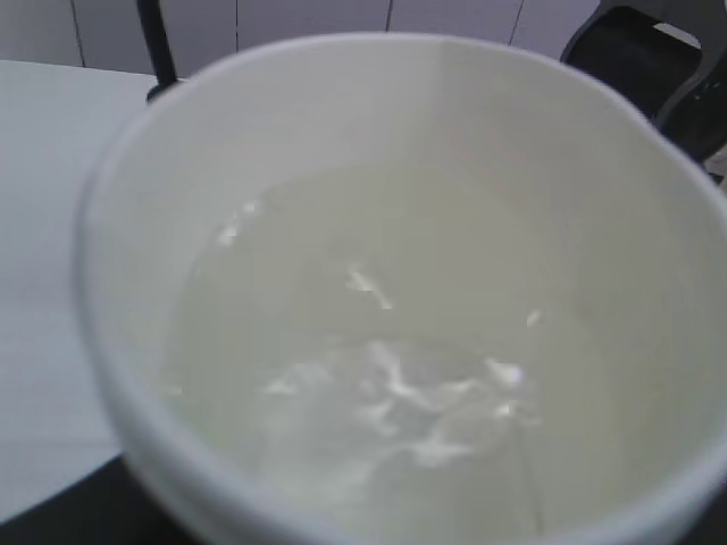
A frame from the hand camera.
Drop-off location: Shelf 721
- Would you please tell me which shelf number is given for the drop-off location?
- The drop-off location is Shelf 721.
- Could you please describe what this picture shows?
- A close-up looks down into a white, round container holding a clear or pale liquid with bright reflections, with a white surface and a dark chair behind it.
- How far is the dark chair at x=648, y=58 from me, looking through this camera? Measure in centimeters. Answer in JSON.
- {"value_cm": 27.4}
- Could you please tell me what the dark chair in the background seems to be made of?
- It seems to be made of plastic, though it is only partly in view.
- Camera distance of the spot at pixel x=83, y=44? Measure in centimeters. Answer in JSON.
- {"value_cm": 121.8}
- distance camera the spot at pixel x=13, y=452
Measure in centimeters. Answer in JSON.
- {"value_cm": 27.8}
